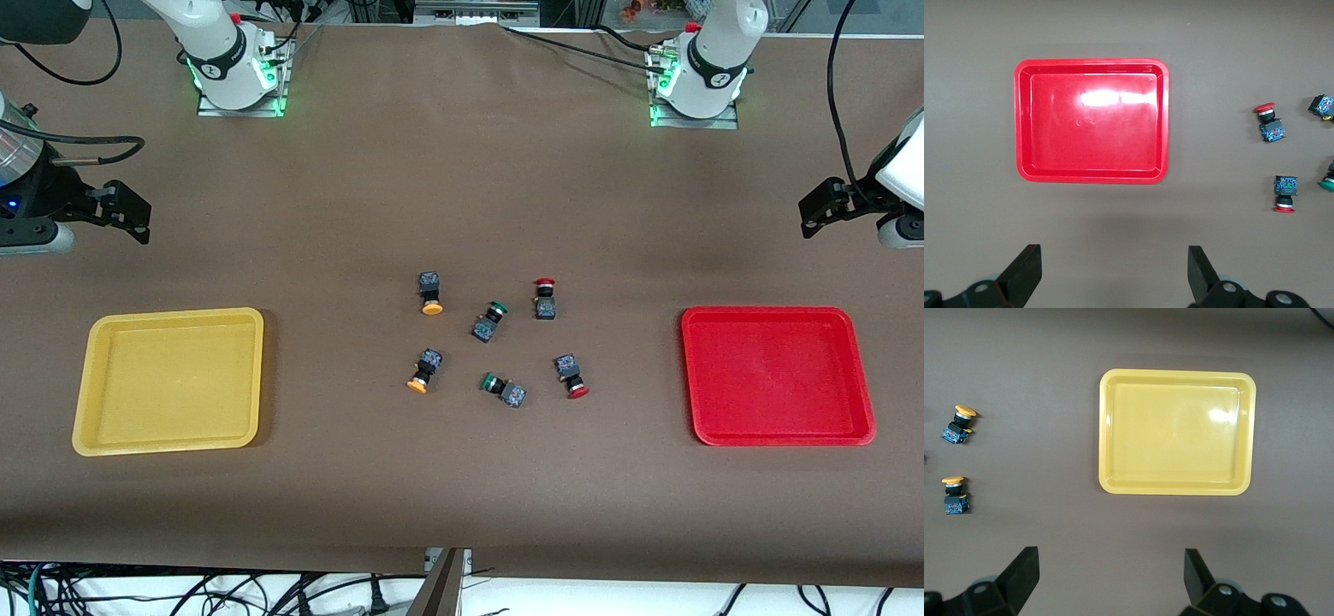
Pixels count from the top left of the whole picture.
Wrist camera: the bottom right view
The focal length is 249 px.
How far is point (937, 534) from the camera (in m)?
0.57
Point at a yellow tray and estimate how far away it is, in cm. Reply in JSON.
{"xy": [1178, 372], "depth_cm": 52.2}
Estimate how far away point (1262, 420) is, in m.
0.56
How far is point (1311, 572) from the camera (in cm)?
59.5
